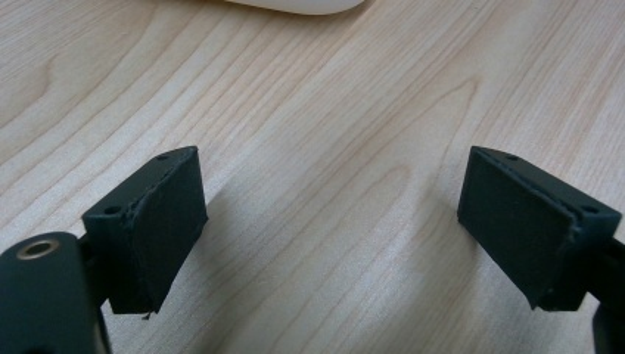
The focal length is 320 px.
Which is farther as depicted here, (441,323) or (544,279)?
(441,323)

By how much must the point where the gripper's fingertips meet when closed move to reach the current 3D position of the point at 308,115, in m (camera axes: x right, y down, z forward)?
(-0.012, -0.029, 0.004)

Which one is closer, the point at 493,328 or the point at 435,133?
the point at 493,328

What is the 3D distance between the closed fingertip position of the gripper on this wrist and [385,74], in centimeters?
5.1

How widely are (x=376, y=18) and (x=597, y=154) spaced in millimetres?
97

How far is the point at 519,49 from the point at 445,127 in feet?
0.173

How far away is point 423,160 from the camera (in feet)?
0.362

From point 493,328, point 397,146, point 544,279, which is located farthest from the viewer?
point 397,146

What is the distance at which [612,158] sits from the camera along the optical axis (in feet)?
0.365

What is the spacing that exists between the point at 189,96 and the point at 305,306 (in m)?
0.085

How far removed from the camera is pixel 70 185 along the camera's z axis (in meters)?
0.105

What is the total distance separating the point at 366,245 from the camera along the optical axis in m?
0.099

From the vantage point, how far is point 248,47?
12.8cm

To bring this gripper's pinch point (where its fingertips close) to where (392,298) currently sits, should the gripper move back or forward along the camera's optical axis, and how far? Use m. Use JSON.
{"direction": "back", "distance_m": 0.019}

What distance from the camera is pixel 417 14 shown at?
0.449 feet

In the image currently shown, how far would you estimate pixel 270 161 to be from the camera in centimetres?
10.9

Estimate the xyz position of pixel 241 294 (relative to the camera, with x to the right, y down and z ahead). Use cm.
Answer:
(-2.0, 3.5, 9.3)

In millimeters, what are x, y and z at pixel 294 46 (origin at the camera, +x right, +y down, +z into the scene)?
(-7, -52, 129)

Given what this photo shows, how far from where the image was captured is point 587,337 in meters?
0.087

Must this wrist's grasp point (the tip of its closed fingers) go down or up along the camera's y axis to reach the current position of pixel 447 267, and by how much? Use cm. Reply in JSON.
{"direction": "down", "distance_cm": 2.1}

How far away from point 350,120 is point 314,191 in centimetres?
3.0

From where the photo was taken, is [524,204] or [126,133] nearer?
[524,204]

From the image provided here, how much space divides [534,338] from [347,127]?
0.085 metres

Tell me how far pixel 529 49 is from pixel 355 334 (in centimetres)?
13.0

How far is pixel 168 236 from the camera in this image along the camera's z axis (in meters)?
0.064

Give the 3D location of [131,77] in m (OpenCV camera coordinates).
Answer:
(-0.069, -0.038, 0.122)

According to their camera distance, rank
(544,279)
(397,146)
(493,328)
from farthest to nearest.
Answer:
(397,146) > (493,328) > (544,279)
